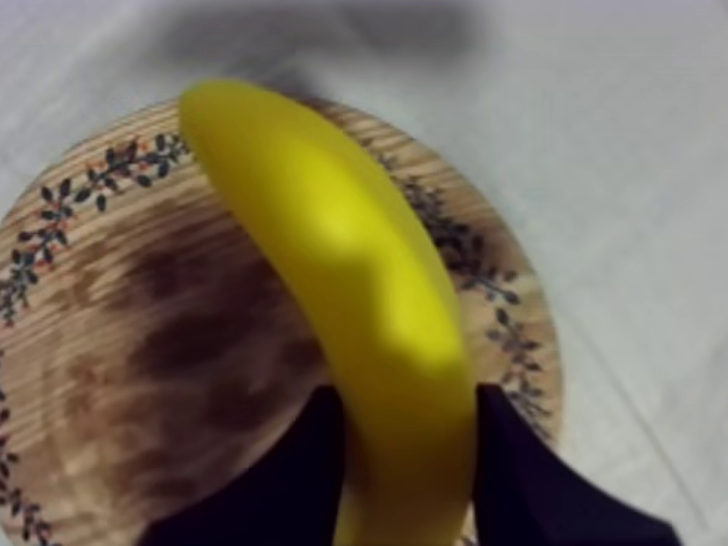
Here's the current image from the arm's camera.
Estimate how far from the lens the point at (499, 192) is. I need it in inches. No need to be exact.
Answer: Somewhere near 10 inches.
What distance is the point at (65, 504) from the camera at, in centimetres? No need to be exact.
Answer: Estimated at 25 centimetres.
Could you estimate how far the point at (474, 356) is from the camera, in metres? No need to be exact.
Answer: About 0.26 metres.
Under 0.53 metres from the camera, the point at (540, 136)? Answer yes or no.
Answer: Yes
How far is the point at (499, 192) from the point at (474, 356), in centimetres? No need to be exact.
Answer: It comes to 8 centimetres.
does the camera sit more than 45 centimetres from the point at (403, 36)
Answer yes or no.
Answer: No
